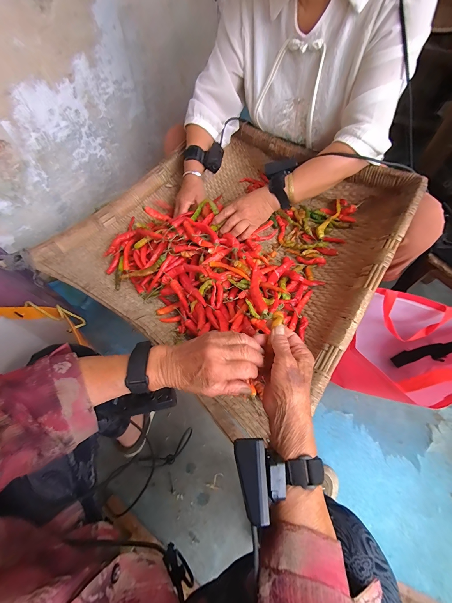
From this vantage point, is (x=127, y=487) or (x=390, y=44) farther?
(x=127, y=487)

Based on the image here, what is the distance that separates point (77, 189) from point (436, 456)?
50.67 inches

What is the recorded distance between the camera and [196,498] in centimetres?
63.0

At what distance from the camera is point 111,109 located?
2.437ft

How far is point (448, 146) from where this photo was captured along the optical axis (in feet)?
3.688

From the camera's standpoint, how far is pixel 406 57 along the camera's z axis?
1.429 ft

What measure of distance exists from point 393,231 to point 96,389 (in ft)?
1.821

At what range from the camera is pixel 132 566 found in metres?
0.280

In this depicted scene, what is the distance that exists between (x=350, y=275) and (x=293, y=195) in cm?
20.5

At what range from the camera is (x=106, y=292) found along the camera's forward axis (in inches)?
22.09

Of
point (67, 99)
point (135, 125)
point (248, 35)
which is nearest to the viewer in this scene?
point (248, 35)

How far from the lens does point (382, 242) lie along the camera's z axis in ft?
1.551

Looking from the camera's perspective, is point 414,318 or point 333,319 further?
point 414,318

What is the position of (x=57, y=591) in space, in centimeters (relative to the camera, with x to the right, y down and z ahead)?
(-13.5, 23.1, 19.9)

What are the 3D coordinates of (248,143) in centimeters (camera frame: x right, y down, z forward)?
(6.1, -43.5, 68.7)

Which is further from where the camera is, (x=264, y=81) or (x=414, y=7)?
(x=264, y=81)

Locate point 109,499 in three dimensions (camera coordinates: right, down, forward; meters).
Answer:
(-0.291, 0.496, 0.623)

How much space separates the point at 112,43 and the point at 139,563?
3.604ft

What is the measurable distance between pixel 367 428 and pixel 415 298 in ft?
1.302

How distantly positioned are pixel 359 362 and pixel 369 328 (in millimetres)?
244

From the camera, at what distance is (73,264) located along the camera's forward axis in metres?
0.592

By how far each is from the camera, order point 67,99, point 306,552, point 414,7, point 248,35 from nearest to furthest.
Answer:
point 306,552 → point 414,7 → point 248,35 → point 67,99

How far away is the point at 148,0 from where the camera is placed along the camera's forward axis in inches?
28.16
